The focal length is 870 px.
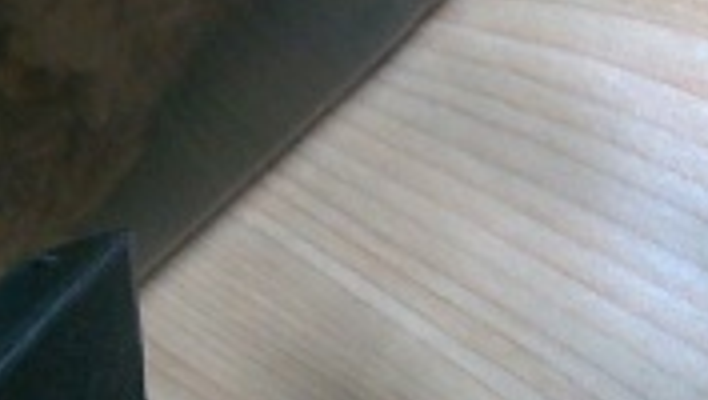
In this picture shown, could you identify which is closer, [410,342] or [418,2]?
[410,342]

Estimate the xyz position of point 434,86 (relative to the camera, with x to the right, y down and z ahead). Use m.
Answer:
(0.016, -0.023, 0.176)

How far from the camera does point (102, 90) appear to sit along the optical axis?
138mm

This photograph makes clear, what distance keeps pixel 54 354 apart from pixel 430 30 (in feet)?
0.409

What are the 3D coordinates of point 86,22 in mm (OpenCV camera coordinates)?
(-39, -26, 130)

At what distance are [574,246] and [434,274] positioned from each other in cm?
2.5

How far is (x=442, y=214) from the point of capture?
0.160 meters

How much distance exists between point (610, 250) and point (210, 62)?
0.076 meters

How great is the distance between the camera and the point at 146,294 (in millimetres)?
168

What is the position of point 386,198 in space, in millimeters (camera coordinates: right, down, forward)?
(6, 0, 165)

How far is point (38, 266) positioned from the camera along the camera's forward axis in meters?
0.090

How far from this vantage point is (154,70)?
5.65 inches

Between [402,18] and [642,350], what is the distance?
8.4 centimetres

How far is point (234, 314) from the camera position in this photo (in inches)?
6.30

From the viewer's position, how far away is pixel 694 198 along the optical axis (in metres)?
0.148

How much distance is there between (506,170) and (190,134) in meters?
0.058

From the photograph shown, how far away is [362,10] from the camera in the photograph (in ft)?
0.563

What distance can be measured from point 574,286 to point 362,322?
3.7cm

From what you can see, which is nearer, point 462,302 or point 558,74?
point 462,302

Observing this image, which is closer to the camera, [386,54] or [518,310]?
[518,310]

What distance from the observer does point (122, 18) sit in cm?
13.4
